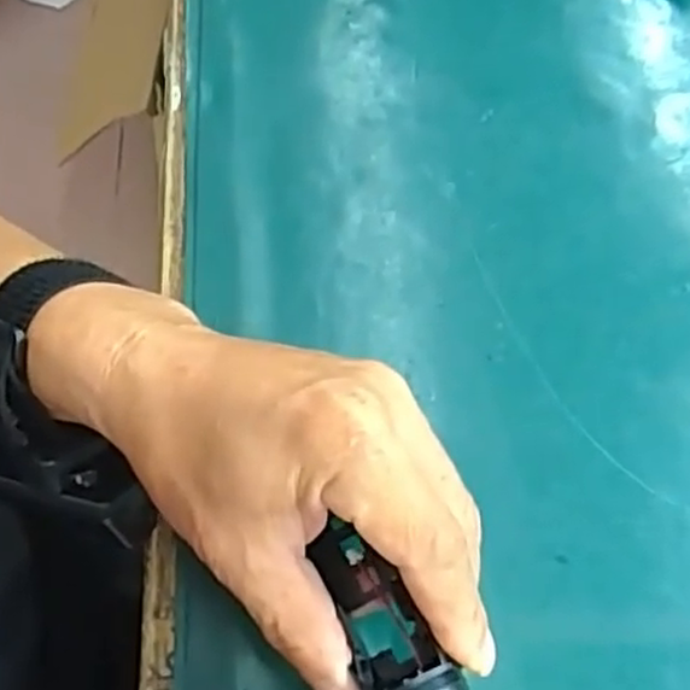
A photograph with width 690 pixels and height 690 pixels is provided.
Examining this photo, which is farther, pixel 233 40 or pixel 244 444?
pixel 233 40

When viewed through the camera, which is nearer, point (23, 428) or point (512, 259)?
point (23, 428)

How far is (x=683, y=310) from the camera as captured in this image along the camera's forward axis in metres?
0.37

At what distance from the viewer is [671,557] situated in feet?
1.09

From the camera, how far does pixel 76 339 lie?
276mm

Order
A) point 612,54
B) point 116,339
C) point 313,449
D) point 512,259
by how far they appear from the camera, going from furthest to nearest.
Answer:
point 612,54 → point 512,259 → point 116,339 → point 313,449

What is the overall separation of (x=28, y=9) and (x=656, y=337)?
139.8cm

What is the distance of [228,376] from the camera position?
0.26 meters

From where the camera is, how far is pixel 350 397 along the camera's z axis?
0.805 feet

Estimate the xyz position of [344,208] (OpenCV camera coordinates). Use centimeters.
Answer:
(-0.1, -6.2, 39.5)

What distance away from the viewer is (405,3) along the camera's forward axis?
1.455 ft

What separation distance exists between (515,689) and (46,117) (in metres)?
1.43

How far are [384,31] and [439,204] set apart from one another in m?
0.10

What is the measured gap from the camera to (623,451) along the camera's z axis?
0.35m

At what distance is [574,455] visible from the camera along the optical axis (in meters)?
0.35

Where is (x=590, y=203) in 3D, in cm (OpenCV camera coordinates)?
(10.8, -6.3, 39.3)

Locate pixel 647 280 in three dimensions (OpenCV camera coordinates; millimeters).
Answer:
(128, -27, 378)

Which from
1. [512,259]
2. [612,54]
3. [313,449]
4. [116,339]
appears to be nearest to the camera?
[313,449]

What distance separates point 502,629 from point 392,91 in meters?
0.25

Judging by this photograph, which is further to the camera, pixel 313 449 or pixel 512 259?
pixel 512 259

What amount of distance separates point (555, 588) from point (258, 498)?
0.14 metres

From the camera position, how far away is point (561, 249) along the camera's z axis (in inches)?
15.17

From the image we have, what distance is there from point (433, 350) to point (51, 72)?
1337mm
